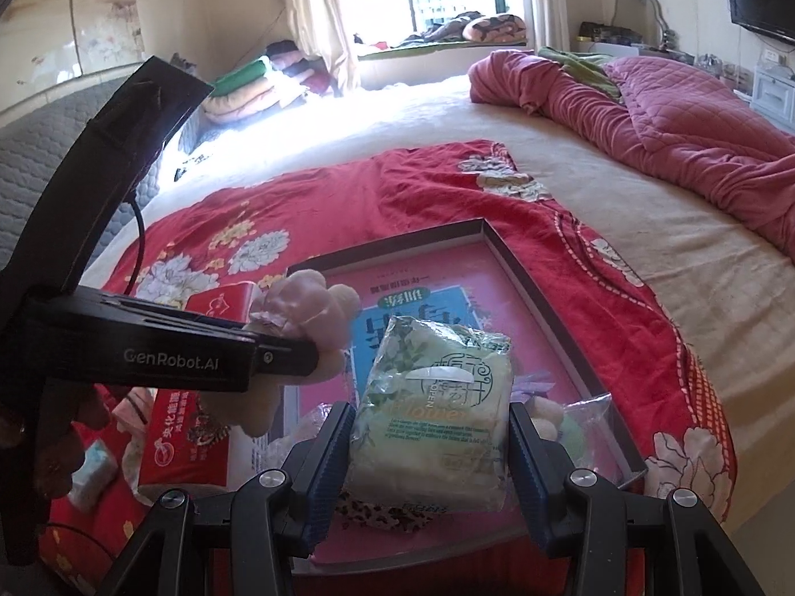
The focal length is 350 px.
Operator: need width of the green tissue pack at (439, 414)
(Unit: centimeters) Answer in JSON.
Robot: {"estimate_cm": 4.9}
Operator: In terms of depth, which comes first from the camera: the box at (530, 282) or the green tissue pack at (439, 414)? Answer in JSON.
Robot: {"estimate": "green tissue pack"}
